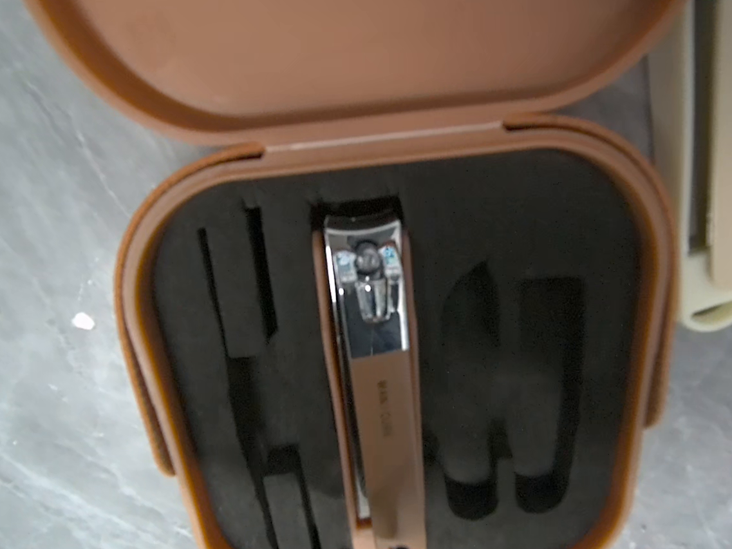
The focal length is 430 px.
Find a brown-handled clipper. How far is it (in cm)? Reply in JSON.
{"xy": [361, 246], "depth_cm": 7.9}
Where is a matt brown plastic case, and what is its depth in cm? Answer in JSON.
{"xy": [373, 77], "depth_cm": 7.1}
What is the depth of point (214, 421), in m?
0.10
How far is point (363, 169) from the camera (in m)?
0.08
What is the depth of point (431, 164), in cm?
7.5
